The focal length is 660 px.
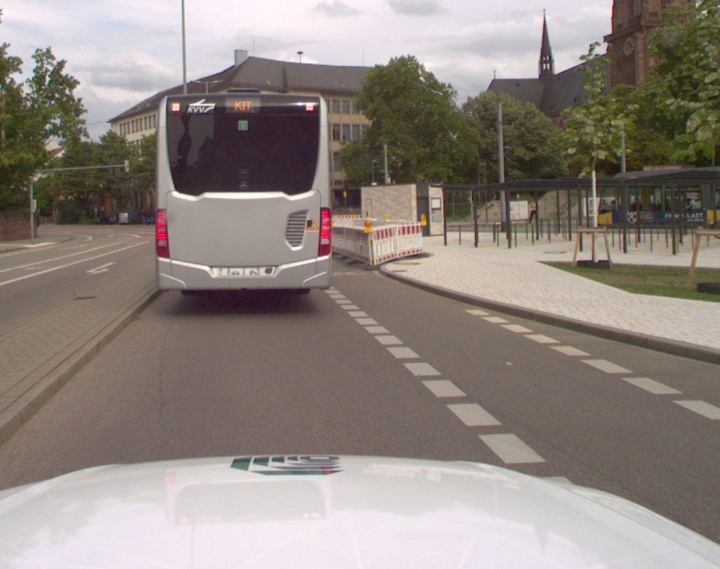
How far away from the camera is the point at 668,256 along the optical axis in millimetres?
21547

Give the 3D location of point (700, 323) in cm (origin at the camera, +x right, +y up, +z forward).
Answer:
(403, -41, 878)

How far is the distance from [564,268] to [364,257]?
516cm

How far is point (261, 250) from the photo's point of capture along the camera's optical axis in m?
9.17

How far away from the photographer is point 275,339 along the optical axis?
25.5 feet

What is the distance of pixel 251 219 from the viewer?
9.10 meters

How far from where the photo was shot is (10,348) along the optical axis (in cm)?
669

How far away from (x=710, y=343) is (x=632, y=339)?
88 centimetres

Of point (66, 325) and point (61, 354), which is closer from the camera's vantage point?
point (61, 354)

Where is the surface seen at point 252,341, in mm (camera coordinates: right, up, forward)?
(-1316, -645, 7851)

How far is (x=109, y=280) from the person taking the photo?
15264 millimetres

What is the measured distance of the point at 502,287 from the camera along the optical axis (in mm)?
12726

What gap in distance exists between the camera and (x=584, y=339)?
26.5 feet

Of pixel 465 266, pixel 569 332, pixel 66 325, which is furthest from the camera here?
pixel 465 266

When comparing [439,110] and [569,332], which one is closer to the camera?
[569,332]

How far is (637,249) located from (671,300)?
45.1ft

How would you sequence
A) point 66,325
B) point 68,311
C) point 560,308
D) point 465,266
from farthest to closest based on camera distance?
point 465,266
point 560,308
point 68,311
point 66,325

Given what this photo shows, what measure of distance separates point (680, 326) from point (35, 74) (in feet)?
174

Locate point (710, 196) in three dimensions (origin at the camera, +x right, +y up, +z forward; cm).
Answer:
(1630, 429, 3369)

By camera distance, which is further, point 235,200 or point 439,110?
point 439,110

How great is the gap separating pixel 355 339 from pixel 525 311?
3.09m

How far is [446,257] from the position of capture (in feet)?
68.8

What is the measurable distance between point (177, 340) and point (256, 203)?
7.63 ft
